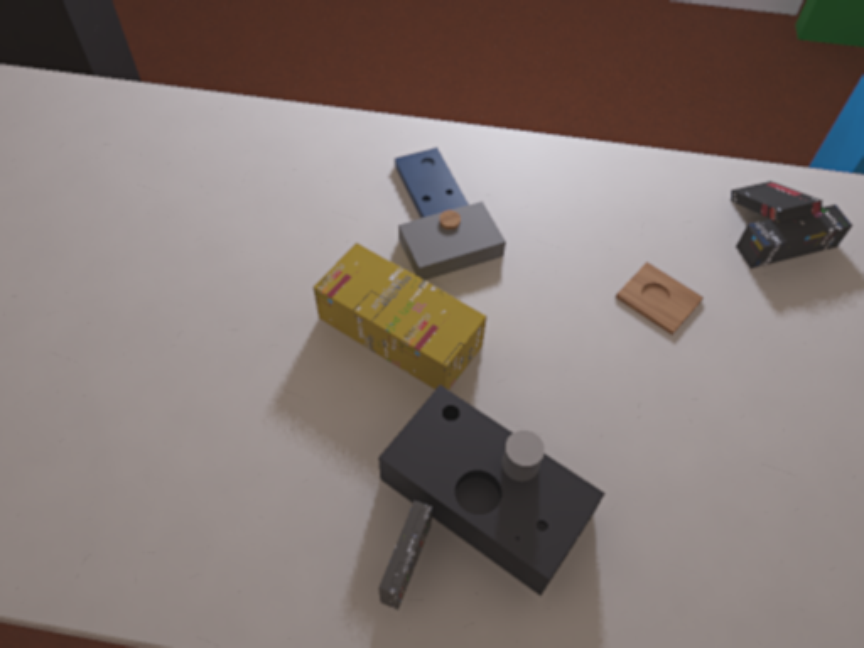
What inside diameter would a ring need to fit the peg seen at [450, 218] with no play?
1 inch.
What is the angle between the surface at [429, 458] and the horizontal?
0°.
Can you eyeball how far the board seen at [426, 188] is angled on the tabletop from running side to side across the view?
69°.
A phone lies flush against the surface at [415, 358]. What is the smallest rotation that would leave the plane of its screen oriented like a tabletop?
89°.
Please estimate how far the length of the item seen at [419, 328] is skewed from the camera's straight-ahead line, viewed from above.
57°.
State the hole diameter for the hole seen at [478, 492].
2 inches.
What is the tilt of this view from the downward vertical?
34°.
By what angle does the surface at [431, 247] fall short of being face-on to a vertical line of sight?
0°.
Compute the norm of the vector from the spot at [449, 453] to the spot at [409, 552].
4 inches.
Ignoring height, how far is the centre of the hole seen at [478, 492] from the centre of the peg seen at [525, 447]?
2 inches.
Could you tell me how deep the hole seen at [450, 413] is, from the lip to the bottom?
1 inch.
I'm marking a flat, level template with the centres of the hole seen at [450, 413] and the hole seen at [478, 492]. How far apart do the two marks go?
4 inches.
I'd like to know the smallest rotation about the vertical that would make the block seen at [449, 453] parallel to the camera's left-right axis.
37°.
